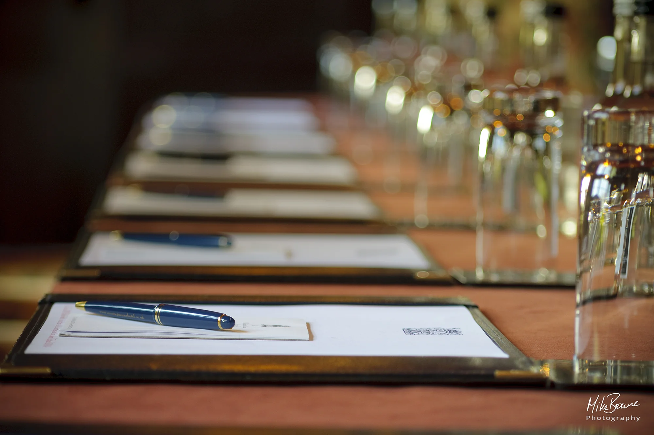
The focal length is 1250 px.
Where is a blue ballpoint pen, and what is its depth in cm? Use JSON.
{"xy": [160, 313], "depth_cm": 105.3}
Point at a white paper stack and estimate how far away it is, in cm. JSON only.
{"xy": [262, 251], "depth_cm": 142.2}
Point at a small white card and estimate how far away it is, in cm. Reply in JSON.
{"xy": [174, 332], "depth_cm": 104.2}
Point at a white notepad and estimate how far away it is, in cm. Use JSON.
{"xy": [319, 321], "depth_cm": 109.9}
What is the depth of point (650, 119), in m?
1.005
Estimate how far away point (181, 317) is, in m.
1.047
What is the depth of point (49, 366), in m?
0.964
